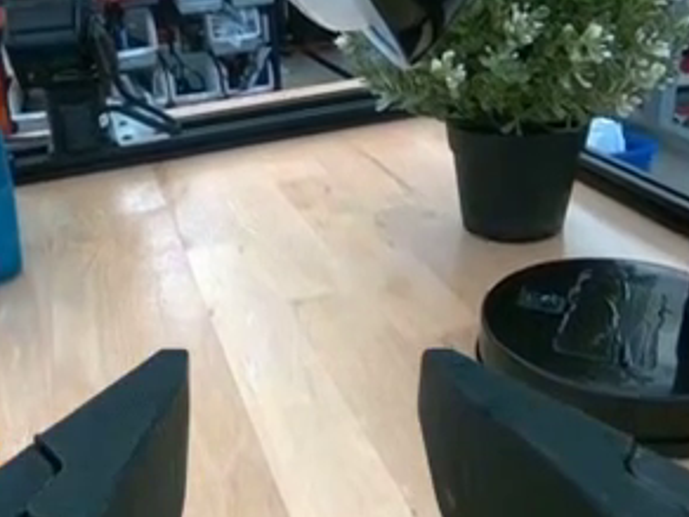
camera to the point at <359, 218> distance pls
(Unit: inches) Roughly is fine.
Depth: 22 inches.
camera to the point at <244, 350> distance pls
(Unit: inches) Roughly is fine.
Depth: 16 inches.
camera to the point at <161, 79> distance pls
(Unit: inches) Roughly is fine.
Depth: 88 inches.
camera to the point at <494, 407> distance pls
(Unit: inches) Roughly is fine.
Depth: 3 inches.
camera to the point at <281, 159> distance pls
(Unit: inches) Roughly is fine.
Depth: 27 inches.
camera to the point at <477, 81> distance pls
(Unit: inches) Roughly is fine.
Depth: 17 inches.
